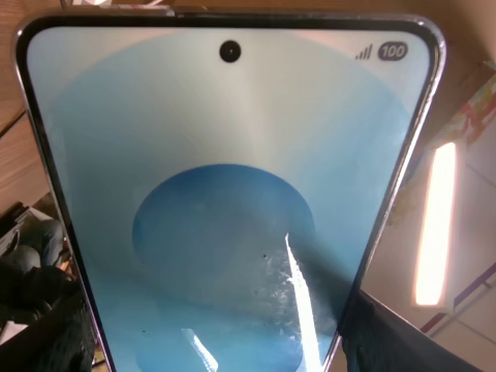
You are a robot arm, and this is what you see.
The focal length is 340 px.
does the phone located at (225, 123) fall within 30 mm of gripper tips no
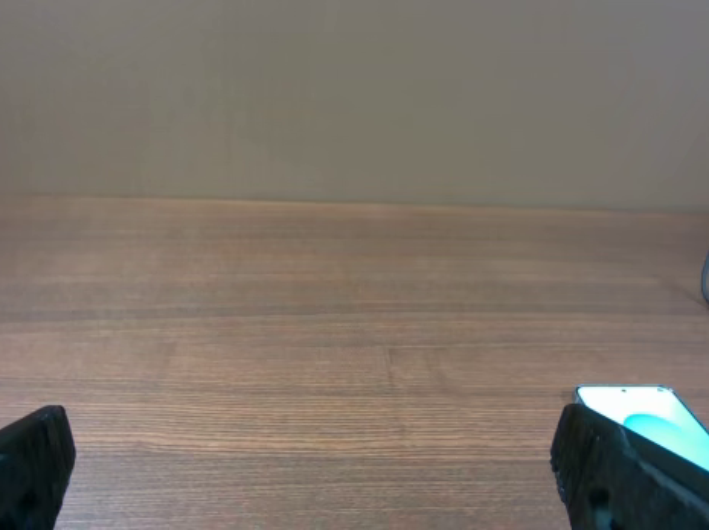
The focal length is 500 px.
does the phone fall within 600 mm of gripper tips yes
